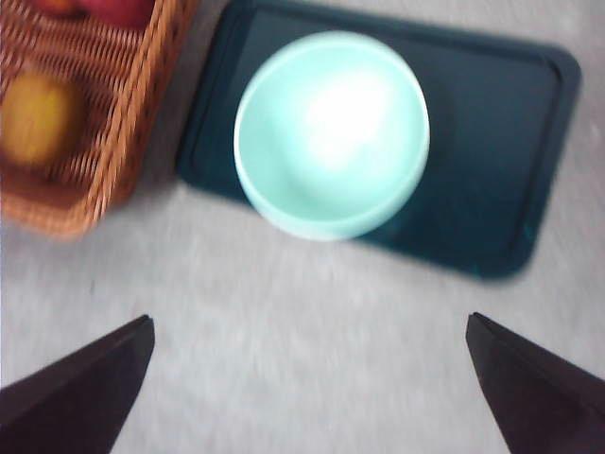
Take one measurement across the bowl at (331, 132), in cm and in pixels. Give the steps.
Physical size ≈ 12.0 cm
Edge pixels: (233, 136), (429, 136)
Apparent size = 429 - 233 = 196 px
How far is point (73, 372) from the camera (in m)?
0.089
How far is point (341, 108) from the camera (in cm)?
30.8
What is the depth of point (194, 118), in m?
0.342
